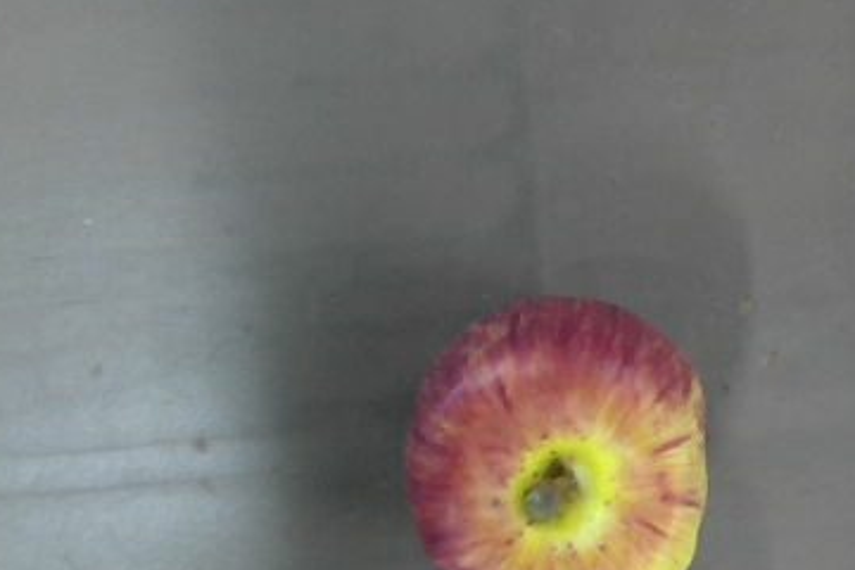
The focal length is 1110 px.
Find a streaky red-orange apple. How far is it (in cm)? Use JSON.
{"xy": [554, 447], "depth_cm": 21.5}
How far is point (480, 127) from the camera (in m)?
0.264
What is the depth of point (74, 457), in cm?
28.0
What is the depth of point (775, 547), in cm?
28.0
